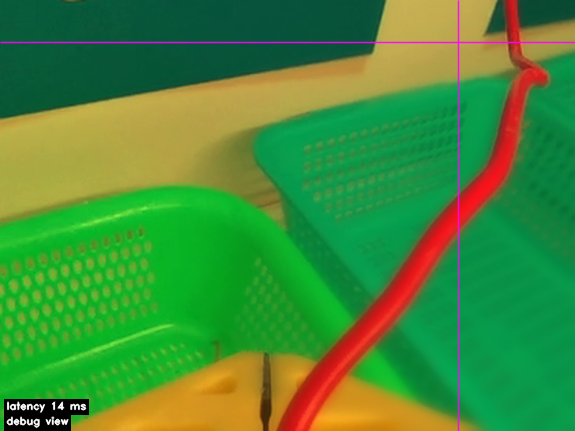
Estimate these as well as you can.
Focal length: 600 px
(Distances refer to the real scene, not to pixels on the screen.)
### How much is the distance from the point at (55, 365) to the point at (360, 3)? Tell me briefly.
Roughly 0.320 meters in a straight line.

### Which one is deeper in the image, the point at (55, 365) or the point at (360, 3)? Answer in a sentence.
The point at (360, 3) is further away.

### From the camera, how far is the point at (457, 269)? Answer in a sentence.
I'd estimate 0.476 meters.

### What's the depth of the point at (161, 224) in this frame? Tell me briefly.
0.356 meters or so.

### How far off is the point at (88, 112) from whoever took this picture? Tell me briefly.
0.370 meters from the camera.

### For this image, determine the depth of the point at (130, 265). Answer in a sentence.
The point at (130, 265) sits about 0.362 meters away.

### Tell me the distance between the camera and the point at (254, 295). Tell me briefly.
Around 0.354 meters.

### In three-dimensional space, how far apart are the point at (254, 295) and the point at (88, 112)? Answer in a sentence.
It's about 0.156 meters.

